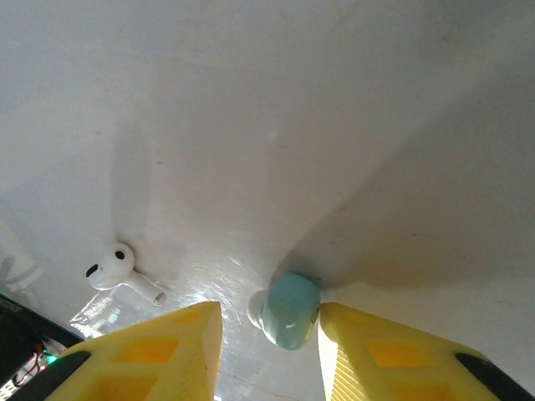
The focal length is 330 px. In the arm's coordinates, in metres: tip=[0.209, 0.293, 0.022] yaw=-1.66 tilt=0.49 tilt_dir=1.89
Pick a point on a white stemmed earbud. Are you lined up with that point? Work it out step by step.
White stemmed earbud: at (118, 266)
Going straight down, the gripper lands at: (270, 317)
Error right in the picture ~ -0.067 m
Error up in the picture ~ -0.014 m, ignoring height (the point only appears above the landing spot because of the viewpoint)
Picture right, in the arm's axes = (cos(yaw), sin(yaw)) = (cos(-1.66), sin(-1.66)) = (-0.089, -0.996)
Picture up, in the arm's axes = (-sin(yaw), cos(yaw)) = (0.996, -0.089)
Move = error right * picture right + error up * picture up = -0.067 * (-0.089, -0.996) + (-0.014) * (0.996, -0.089) = (-0.008, 0.068) m
Goal = tip + move = (0.209, 0.293) + (-0.008, 0.068) = (0.201, 0.361) m
Length of the move = sqrt((-0.008)**2 + 0.068**2) = 0.068 m
Lined up (within 0.02 m)? 0.068 >= 0.02, so no
